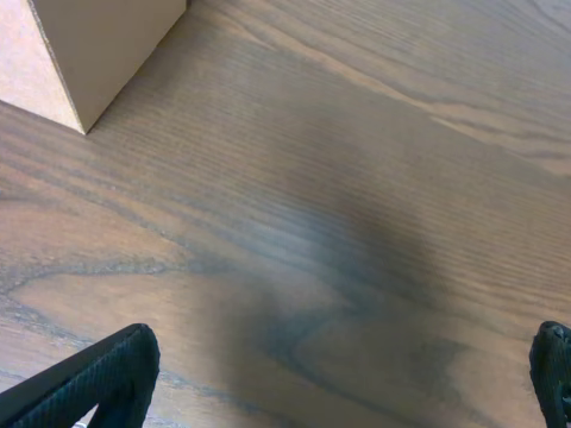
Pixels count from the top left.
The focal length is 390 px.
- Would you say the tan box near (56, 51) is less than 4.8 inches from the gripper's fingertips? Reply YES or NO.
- NO.
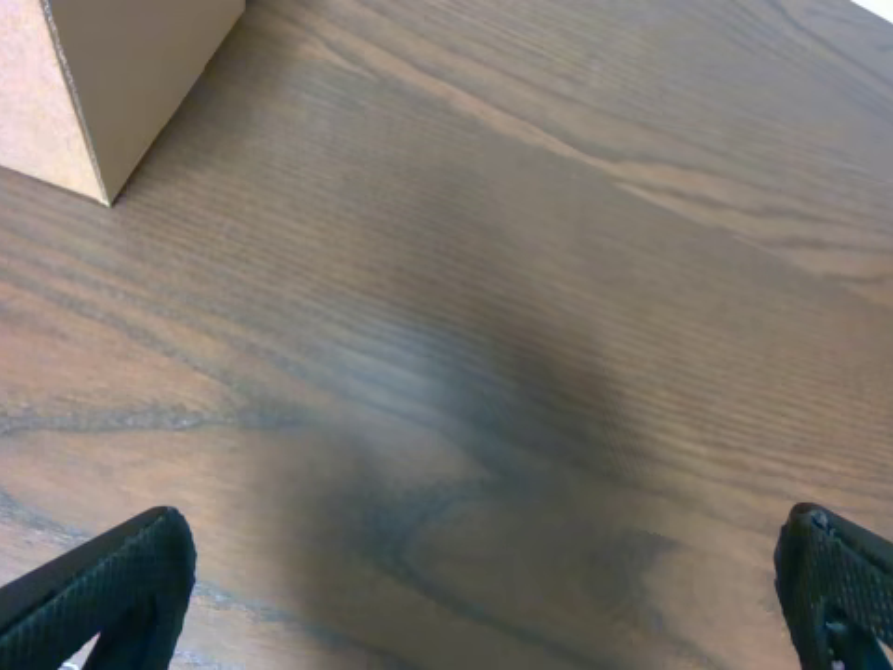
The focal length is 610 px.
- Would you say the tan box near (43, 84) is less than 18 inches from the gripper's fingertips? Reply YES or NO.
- YES.
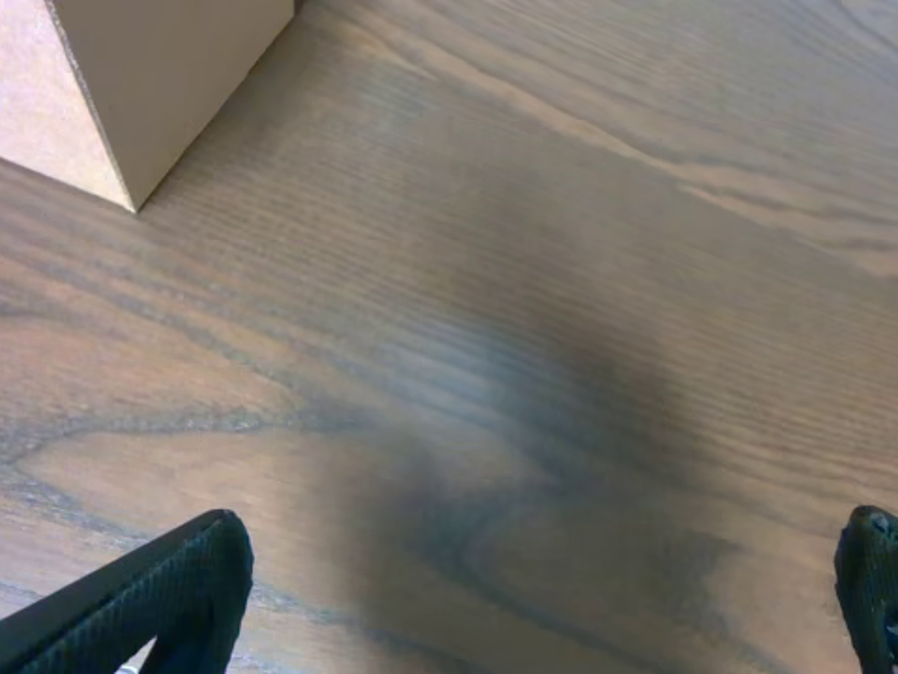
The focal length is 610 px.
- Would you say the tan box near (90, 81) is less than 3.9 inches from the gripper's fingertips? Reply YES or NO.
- NO.
